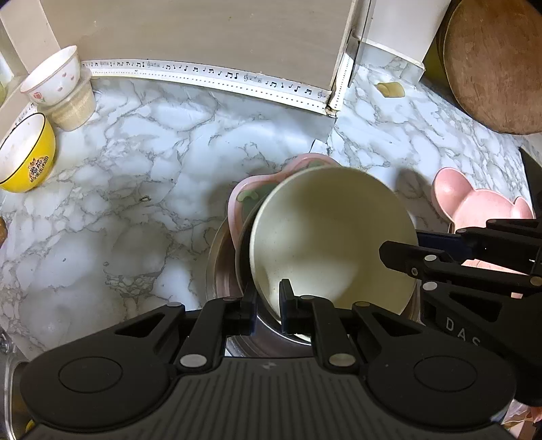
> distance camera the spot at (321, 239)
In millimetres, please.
The z-distance from the camera to the spot at (321, 239) is 178 millimetres.
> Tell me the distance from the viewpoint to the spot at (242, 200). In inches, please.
From the viewpoint of this photo, the spot at (242, 200) is 7.5 inches away.
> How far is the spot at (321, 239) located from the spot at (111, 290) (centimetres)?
Going straight from the spot at (321, 239) to the spot at (111, 290) covers 23.0 centimetres.
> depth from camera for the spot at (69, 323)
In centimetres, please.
The spot at (69, 323) lies at roughly 21.6 centimetres from the camera.
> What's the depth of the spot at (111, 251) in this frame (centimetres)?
The spot at (111, 251) lies at roughly 25.3 centimetres from the camera.
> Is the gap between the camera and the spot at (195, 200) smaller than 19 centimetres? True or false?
false
